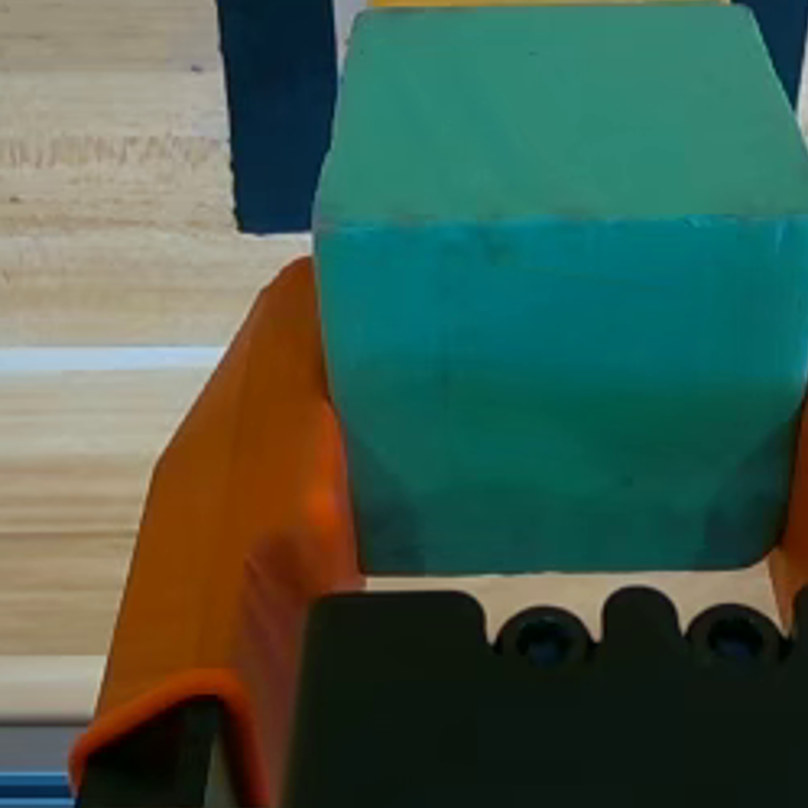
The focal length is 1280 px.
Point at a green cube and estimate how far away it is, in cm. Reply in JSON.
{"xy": [566, 222], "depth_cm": 9.8}
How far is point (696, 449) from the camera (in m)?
0.110
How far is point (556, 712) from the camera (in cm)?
7.2
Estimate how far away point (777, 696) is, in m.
0.072
